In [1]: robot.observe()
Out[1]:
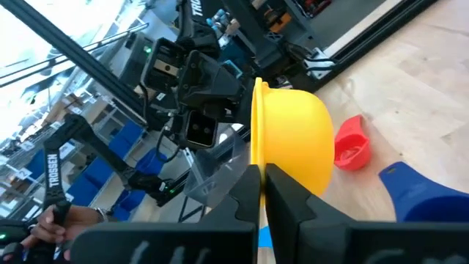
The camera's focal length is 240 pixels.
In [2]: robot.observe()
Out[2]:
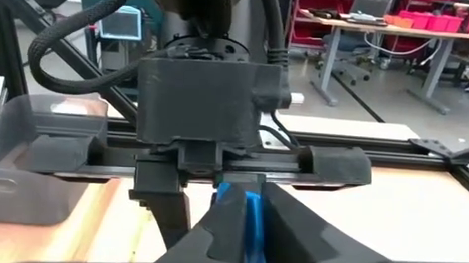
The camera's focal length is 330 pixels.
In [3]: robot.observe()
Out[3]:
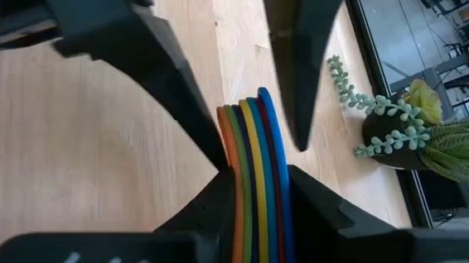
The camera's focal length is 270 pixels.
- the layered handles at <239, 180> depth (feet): 0.3
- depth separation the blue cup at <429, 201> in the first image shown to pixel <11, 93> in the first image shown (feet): 10.6
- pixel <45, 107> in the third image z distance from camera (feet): 0.4
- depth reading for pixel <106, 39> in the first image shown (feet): 14.4
